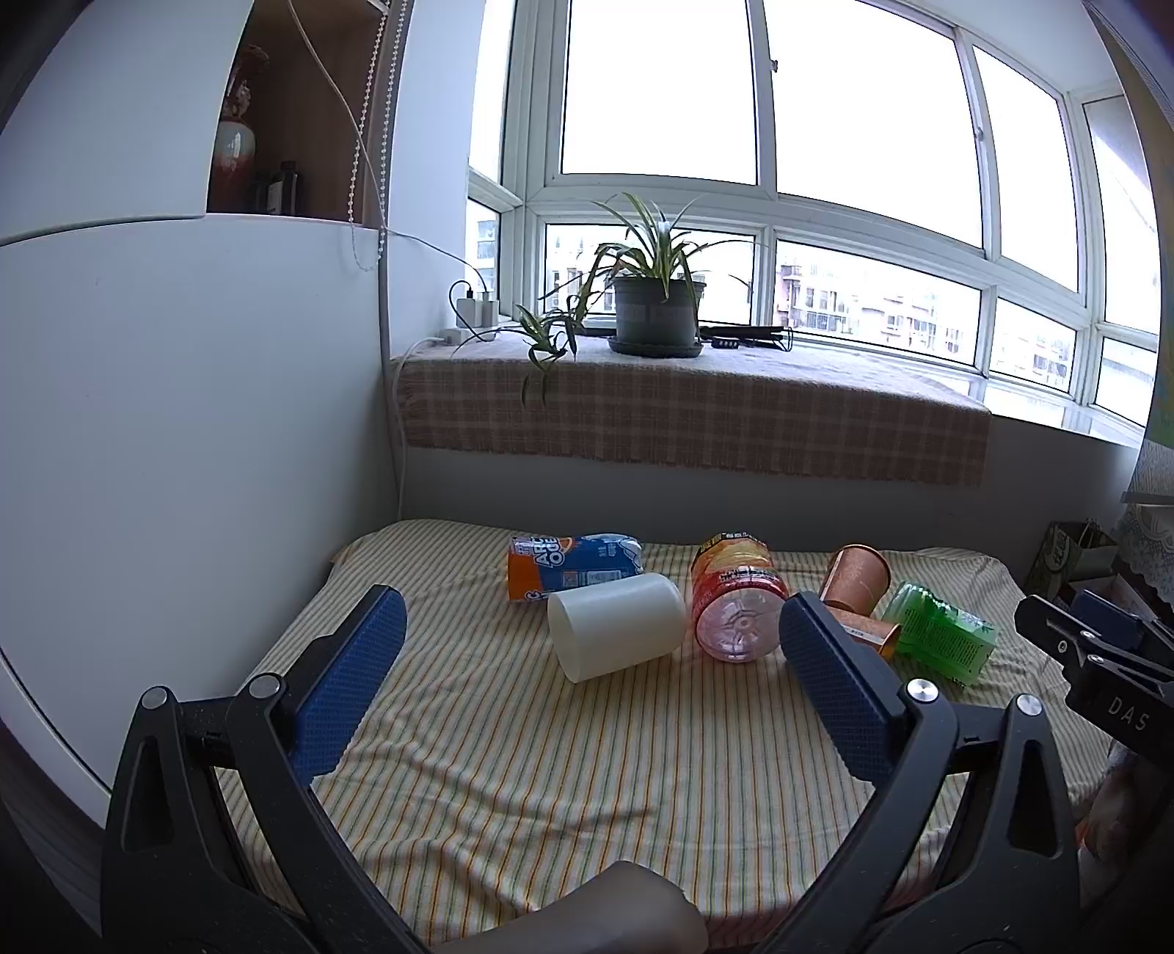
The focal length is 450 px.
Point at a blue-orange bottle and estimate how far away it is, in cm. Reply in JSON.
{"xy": [573, 561], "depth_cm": 40.2}
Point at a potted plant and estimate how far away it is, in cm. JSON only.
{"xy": [652, 301], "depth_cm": 63.2}
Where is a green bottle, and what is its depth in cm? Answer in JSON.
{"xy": [938, 635], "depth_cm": 28.9}
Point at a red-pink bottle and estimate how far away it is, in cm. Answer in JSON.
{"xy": [734, 595], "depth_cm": 32.8}
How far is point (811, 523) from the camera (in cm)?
60.4
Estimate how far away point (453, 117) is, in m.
0.629
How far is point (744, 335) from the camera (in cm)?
89.8
